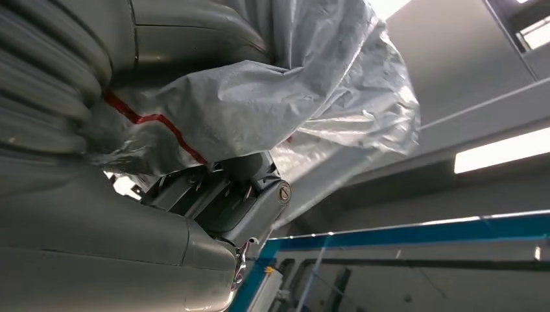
> Which is farther away in this picture, pixel 327,216 or pixel 529,101?
pixel 327,216
> What's the depth to pixel 482,124? Use meters. Leave out the unit.
1.69
> Is distance camera to pixel 456,204 smaller than 0.8 m?
no
> Estimate how far pixel 456,204 lies from pixel 482,124 in the physical scene. Use meters. Leave out the unit.
0.53
> depth of pixel 432,168
Use meters. Leave out the unit.
1.84
> What is the depth value of pixel 399,173? Use meters. Leave out the unit.
1.95
> Estimate the distance from the camera to pixel 411,161. Use meters. Leave out the unit.
1.93
